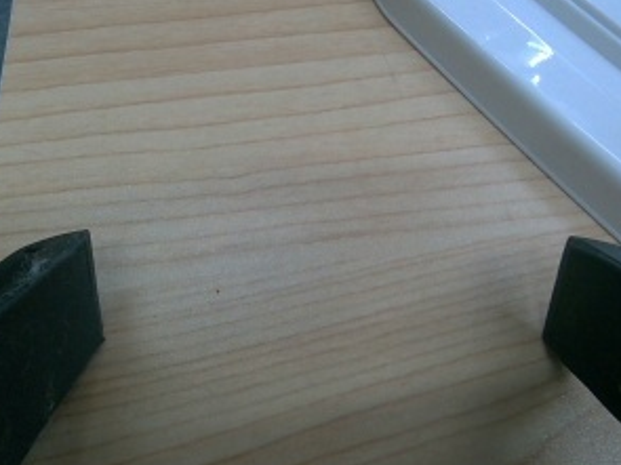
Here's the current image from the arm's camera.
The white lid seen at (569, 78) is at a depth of 117 mm.
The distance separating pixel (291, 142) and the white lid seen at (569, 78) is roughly 70 mm.
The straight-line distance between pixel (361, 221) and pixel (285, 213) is 18 mm.
